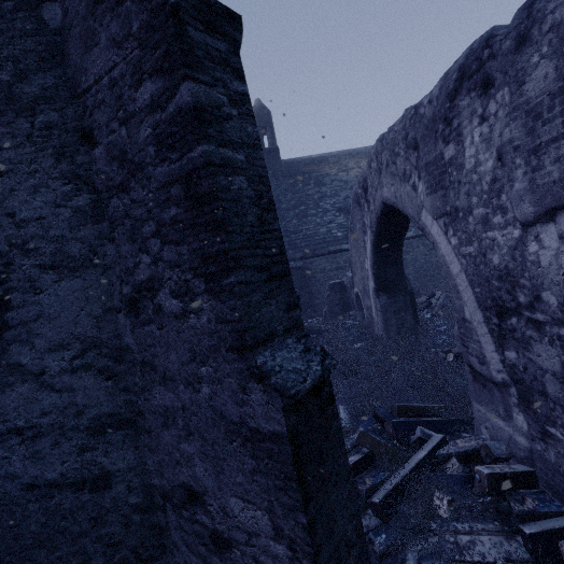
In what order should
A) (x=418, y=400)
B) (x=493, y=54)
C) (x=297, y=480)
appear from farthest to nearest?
1. (x=418, y=400)
2. (x=493, y=54)
3. (x=297, y=480)

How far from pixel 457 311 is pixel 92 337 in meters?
4.07

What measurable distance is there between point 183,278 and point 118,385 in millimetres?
1350

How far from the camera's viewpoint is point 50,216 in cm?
311

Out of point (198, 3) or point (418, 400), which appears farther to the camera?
point (418, 400)

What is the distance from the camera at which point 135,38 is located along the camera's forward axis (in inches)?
95.0

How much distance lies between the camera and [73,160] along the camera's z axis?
308 centimetres

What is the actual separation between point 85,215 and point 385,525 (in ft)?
13.7

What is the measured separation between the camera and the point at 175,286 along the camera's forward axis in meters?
2.68

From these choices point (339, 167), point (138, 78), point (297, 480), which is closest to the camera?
point (297, 480)

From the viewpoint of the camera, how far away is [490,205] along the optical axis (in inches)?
125

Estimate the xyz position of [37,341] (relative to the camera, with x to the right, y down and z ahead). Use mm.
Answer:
(-2158, 512, 3185)

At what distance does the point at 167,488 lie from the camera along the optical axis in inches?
124

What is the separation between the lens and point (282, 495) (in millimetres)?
2367

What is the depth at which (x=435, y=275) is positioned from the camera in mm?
16147

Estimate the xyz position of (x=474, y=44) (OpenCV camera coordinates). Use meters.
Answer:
(1.81, -2.24, 3.02)

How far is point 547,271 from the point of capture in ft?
8.80

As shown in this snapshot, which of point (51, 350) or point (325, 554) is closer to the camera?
point (325, 554)

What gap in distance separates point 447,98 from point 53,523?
18.4 ft

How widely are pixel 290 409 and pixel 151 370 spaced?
4.40 feet

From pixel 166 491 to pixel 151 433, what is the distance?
52cm

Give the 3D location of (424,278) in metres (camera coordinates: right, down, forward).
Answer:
(6.80, -0.23, 16.13)
